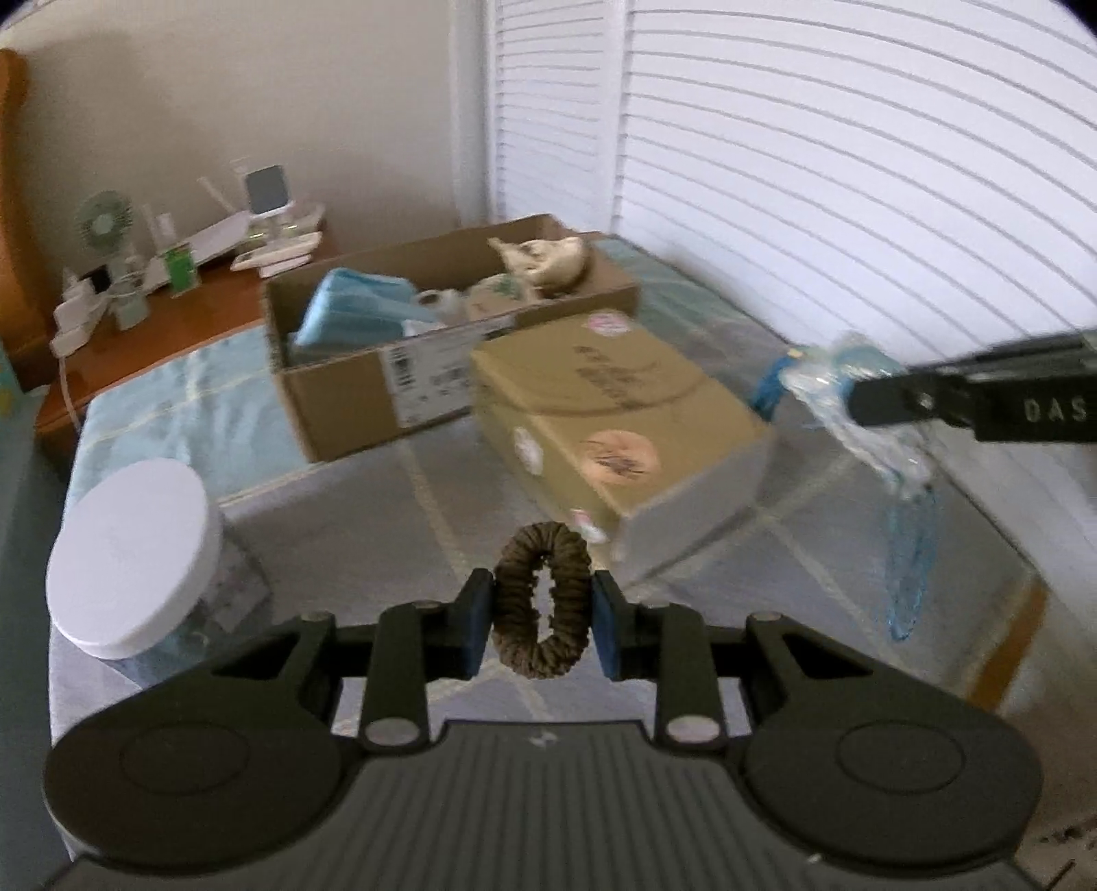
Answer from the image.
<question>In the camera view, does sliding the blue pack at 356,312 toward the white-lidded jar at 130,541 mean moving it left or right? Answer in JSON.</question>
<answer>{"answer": "left"}</answer>
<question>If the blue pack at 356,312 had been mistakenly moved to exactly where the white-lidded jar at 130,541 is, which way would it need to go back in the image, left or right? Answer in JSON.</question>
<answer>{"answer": "right"}</answer>
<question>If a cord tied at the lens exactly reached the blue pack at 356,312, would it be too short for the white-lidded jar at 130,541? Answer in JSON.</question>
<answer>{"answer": "no"}</answer>
